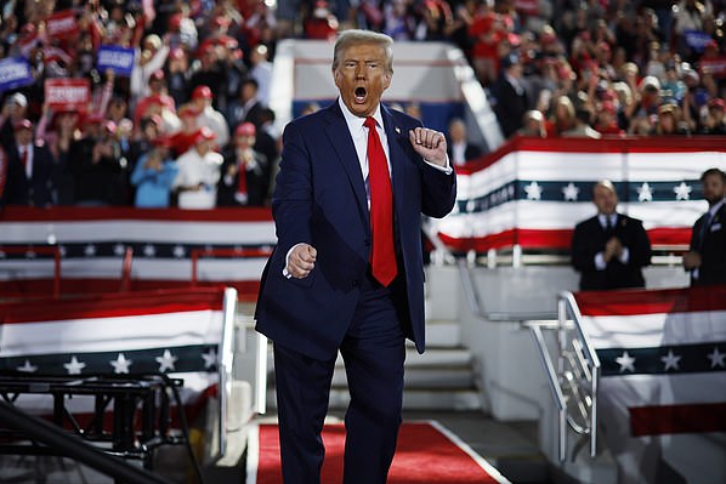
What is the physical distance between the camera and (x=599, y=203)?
8678 mm

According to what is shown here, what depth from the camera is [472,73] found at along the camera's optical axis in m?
17.5

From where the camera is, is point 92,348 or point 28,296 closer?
point 92,348

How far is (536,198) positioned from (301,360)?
559 cm

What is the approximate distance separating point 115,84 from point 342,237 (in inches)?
414

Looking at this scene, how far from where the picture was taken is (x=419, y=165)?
4152 millimetres

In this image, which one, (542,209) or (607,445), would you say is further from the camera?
(542,209)

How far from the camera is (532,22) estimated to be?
18.9 metres

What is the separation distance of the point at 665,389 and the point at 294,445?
3800 mm

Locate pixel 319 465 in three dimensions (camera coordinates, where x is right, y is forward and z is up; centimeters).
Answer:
(-15, 404, -78)

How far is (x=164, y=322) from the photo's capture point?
26.7 feet

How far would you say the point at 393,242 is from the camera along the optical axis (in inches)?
161

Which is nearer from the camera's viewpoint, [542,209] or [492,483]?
[492,483]

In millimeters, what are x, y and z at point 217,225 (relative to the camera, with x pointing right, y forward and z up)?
(-1450, 11635, 170)

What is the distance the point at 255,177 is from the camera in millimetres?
11799

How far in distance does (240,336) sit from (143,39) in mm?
7939

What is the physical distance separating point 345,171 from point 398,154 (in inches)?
8.4

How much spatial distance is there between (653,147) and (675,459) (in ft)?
9.43

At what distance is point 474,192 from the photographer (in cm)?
1088

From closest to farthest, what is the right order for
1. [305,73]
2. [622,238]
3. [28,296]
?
[622,238] → [28,296] → [305,73]

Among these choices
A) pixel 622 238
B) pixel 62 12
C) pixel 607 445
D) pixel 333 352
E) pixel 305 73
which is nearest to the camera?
pixel 333 352

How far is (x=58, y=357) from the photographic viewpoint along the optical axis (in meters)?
8.11

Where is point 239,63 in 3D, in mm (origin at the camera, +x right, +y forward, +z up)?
(-1628, 15395, 2359)
